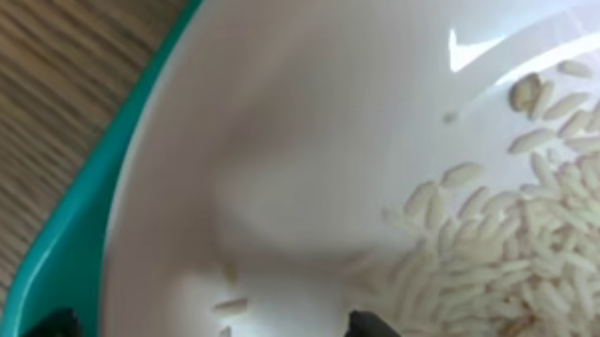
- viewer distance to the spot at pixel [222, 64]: 96 millimetres
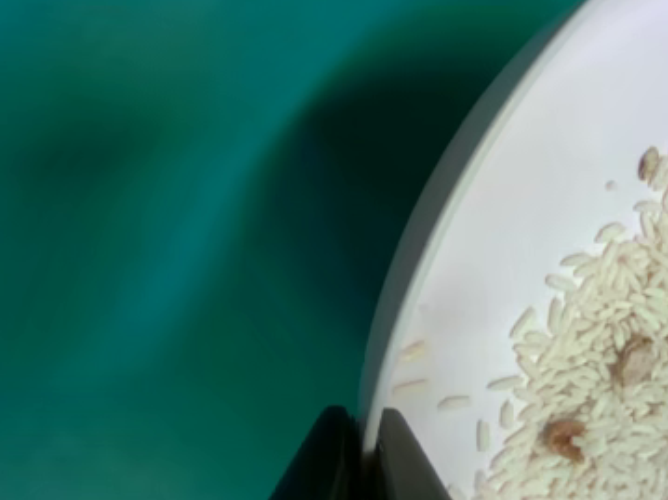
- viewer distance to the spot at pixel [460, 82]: 186 millimetres
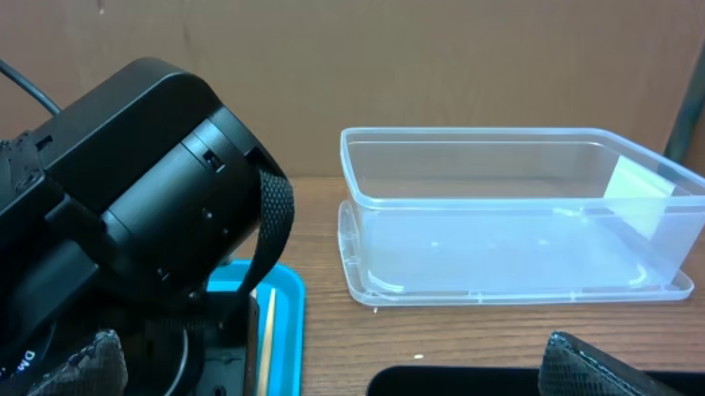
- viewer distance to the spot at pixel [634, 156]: 472 millimetres
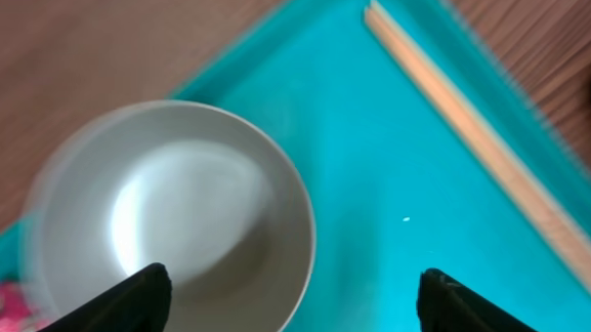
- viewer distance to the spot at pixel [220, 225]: 185 millimetres
